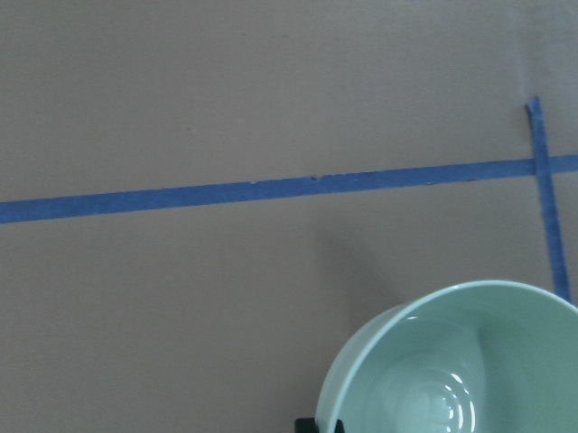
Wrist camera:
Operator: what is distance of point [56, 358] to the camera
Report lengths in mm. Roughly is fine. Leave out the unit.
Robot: 189
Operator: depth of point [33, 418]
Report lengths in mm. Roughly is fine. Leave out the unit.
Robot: 185
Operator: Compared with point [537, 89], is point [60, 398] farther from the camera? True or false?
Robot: false
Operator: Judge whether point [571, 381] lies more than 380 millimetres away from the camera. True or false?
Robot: false
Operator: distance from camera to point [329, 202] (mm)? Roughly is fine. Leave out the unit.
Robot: 217
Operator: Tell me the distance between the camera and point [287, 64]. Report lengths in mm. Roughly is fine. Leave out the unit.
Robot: 220
